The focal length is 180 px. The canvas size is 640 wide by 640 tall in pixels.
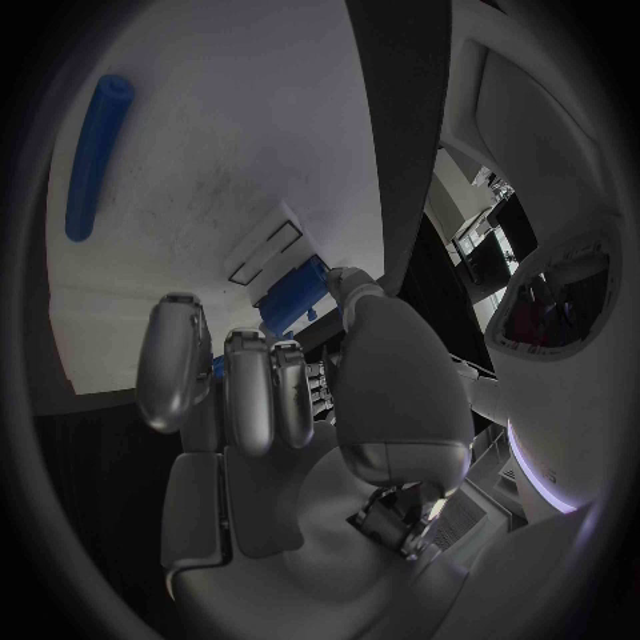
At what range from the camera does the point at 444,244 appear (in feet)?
3.915

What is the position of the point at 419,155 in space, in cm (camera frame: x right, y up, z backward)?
(8.6, 10.9, -11.1)

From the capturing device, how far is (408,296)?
128.8cm

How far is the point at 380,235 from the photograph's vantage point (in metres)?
0.194

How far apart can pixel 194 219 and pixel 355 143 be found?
0.096 m

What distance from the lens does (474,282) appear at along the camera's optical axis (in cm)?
107.9

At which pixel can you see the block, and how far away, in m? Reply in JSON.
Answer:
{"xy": [294, 296], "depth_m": 0.133}

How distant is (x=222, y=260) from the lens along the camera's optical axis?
0.373 feet

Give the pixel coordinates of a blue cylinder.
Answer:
(98, 155)

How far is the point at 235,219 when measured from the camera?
9.2 cm

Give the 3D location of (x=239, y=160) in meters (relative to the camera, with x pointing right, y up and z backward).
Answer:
(-0.035, 0.059, -0.066)

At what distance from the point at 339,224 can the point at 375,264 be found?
0.141 m

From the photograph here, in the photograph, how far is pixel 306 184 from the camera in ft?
0.315

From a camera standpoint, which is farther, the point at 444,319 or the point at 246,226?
the point at 444,319

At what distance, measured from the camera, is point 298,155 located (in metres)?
0.078

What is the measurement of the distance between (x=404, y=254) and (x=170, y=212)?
33.9cm

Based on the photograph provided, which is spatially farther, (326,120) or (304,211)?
(304,211)

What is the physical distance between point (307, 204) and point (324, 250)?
5.7 cm

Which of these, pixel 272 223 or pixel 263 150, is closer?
pixel 263 150
